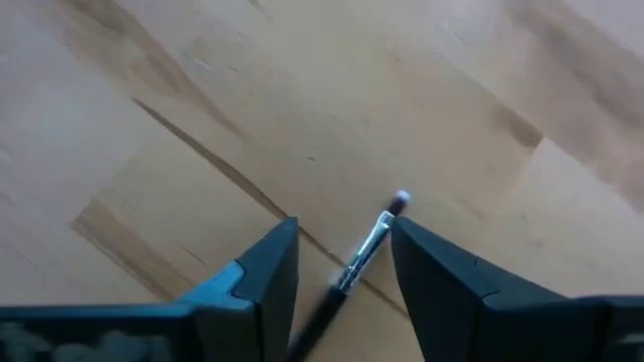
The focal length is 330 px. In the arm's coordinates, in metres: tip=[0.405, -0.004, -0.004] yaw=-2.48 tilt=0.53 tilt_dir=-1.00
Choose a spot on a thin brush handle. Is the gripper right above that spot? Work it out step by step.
Thin brush handle: at (334, 300)
Spot straight below the gripper: (350, 233)
Gap right in the picture ≈ -0.006 m
Gap up in the picture ≈ -0.022 m
Picture right, in the arm's axes = (cos(yaw), sin(yaw)) = (cos(-2.48), sin(-2.48)) = (-0.789, -0.614)
Picture up, in the arm's axes = (-sin(yaw), cos(yaw)) = (0.614, -0.789)
Move = gap right × picture right + gap up × picture up = -0.006 × (-0.789, -0.614) + (-0.022) × (0.614, -0.789) = (-0.009, 0.021) m
Goal = tip + move = (0.405, -0.004) + (-0.009, 0.021) = (0.396, 0.017) m
Distance to move = √((-0.009)² + 0.021²) = 0.023 m
Lined up (within 0.02 m)? 0.023 ≥ 0.02, so no
